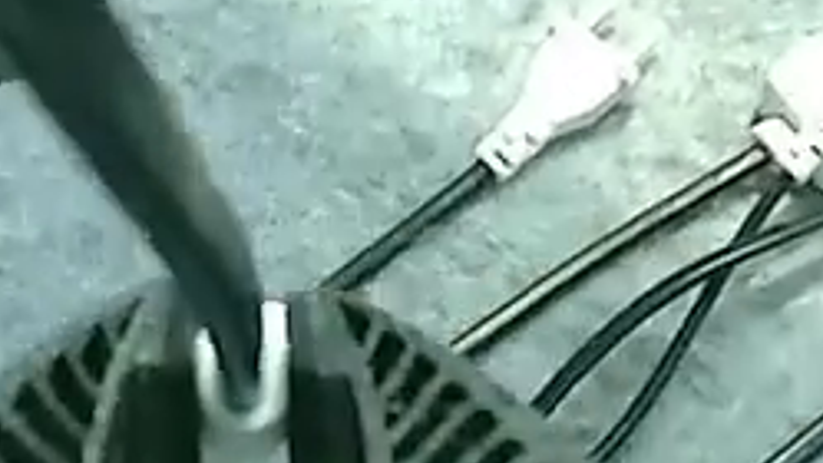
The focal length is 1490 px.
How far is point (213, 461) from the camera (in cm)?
12.1
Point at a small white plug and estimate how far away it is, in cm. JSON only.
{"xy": [586, 67], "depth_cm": 32.9}
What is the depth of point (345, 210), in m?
0.32
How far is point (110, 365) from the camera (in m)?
0.11
